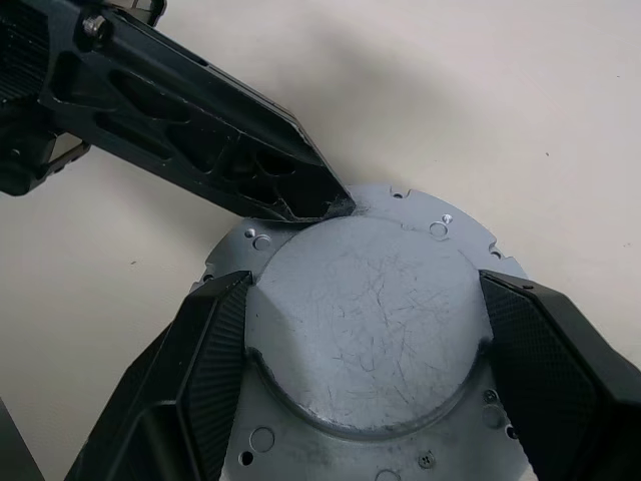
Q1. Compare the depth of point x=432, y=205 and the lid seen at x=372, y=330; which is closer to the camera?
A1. the lid seen at x=372, y=330

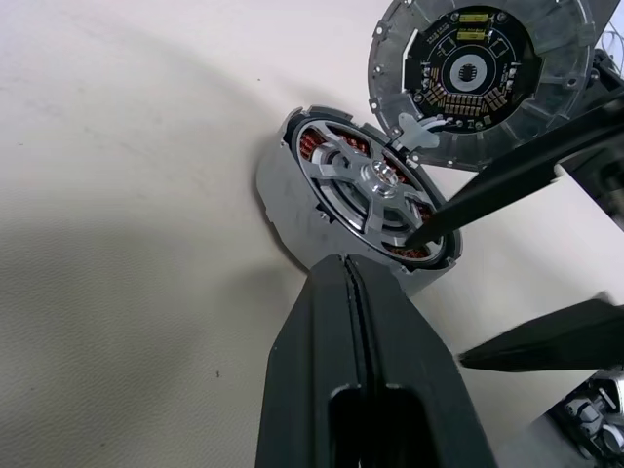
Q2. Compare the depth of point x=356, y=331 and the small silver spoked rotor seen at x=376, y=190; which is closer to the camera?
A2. point x=356, y=331

